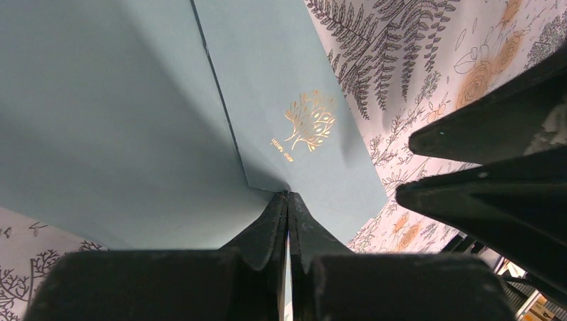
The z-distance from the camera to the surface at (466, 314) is 1 inch.
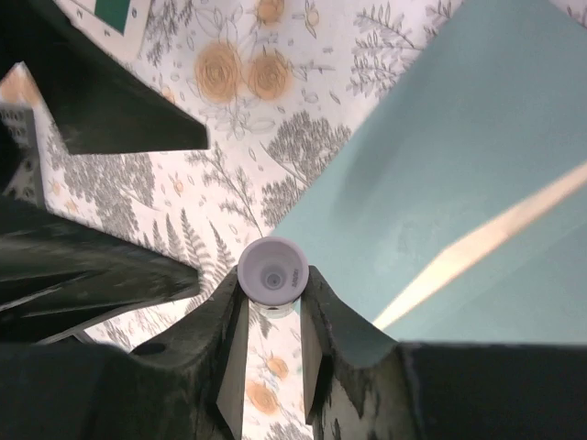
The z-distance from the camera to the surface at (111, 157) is 14 inches.
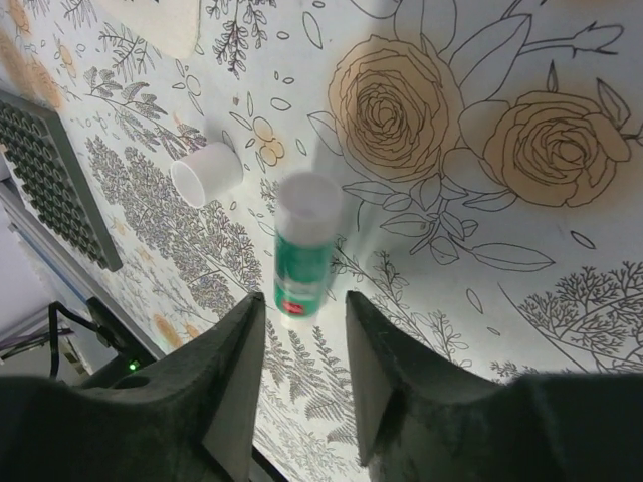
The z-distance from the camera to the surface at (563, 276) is 4 inches.
